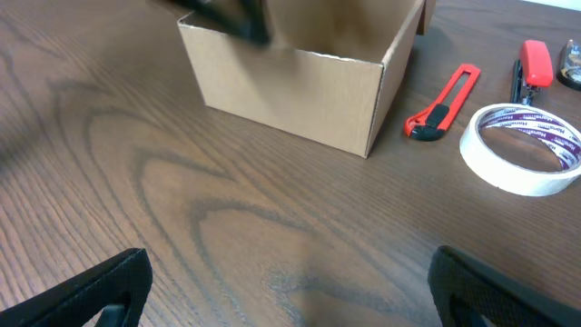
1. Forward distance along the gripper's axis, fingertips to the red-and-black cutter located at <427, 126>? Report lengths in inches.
It's 7.9 in.
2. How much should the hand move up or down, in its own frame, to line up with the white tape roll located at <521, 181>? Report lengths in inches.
Move the gripper 1.5 in down.
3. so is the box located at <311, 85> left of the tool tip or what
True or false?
False.
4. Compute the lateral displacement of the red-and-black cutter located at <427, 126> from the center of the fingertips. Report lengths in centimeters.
13.3 cm right, more or less.
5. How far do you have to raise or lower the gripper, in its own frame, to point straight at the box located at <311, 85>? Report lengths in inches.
It's 1.1 in up.
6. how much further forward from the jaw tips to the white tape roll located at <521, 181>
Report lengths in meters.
About 0.135 m along the axis.
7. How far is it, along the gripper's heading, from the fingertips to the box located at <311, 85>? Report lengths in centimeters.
Around 17.4 cm to go.
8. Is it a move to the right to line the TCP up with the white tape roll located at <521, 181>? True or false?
True.
